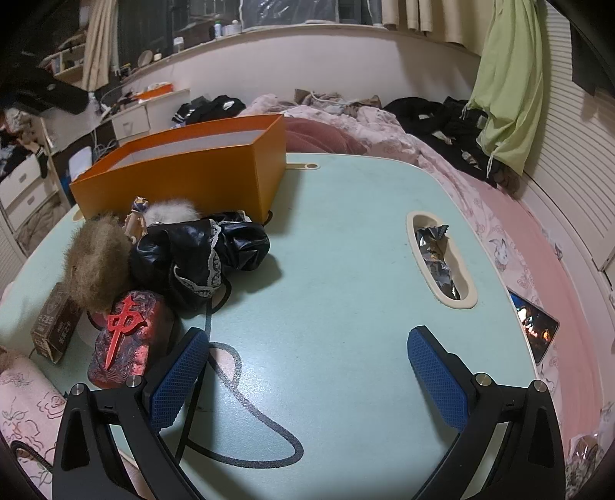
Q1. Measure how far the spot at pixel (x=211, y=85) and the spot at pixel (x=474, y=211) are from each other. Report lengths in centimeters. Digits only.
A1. 155.8

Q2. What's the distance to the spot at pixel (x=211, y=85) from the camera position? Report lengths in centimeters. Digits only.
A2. 109.9

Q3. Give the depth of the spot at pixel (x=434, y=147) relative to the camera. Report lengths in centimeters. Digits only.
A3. 81.8

